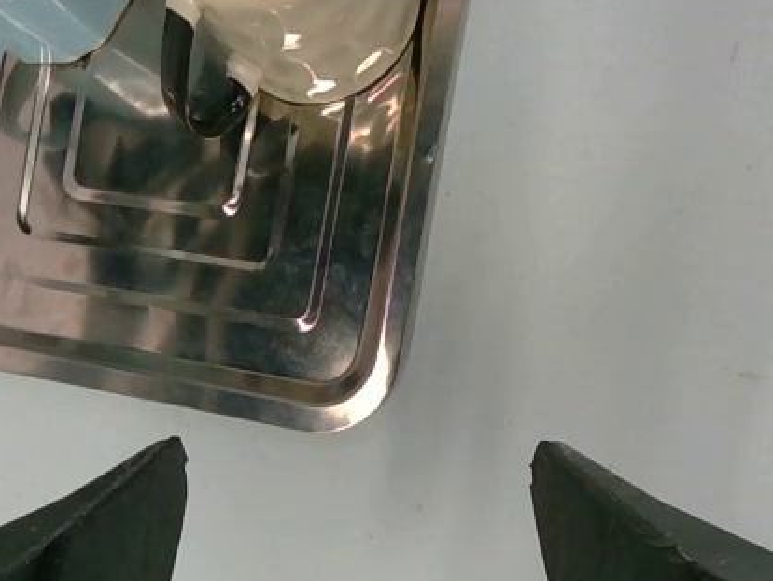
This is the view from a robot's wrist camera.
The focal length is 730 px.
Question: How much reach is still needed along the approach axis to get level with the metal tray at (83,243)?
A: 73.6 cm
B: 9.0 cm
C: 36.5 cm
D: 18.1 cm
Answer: D

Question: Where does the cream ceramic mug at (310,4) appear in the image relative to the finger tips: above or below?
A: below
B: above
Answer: B

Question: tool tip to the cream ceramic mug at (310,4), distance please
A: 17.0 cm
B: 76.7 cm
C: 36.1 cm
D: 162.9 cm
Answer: A

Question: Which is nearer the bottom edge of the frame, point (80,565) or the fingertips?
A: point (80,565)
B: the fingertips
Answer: A

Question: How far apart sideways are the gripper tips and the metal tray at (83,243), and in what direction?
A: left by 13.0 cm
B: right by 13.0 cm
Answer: A

